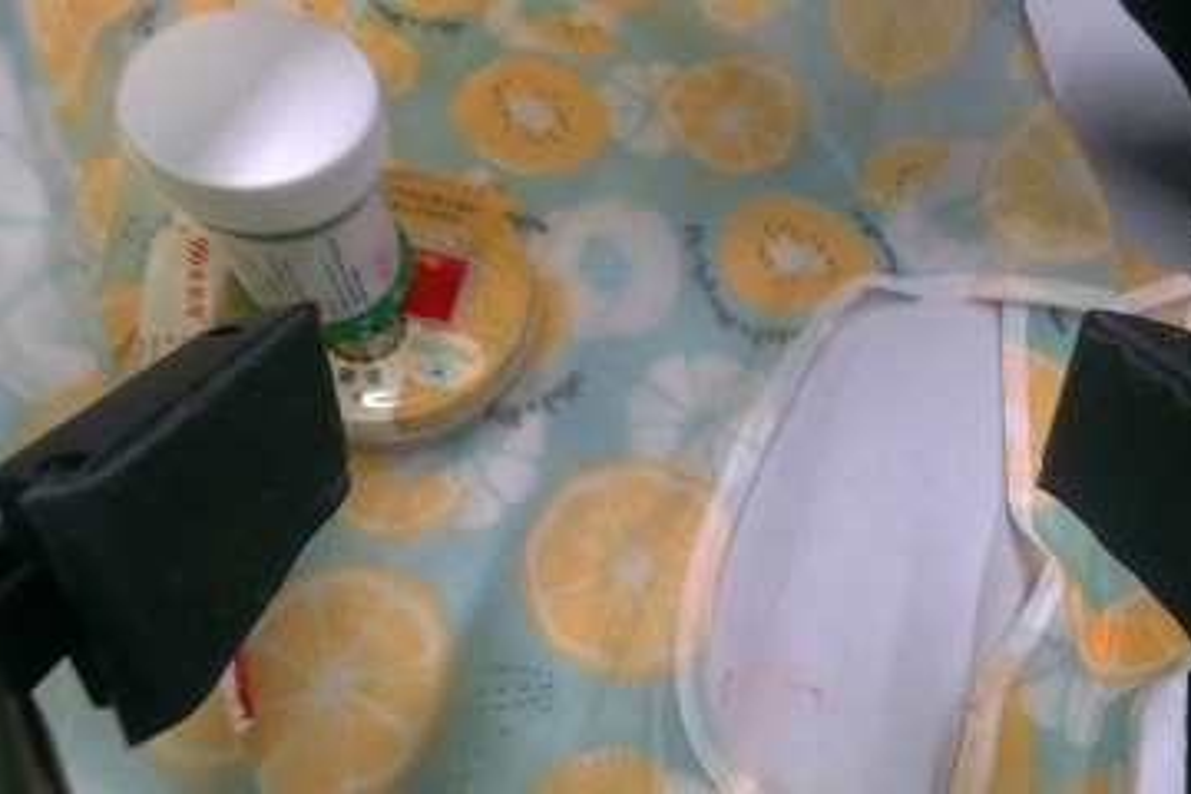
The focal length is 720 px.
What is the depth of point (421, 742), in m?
0.15
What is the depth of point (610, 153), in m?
0.22
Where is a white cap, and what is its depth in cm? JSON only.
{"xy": [253, 117], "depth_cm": 11.6}
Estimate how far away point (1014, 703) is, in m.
0.17
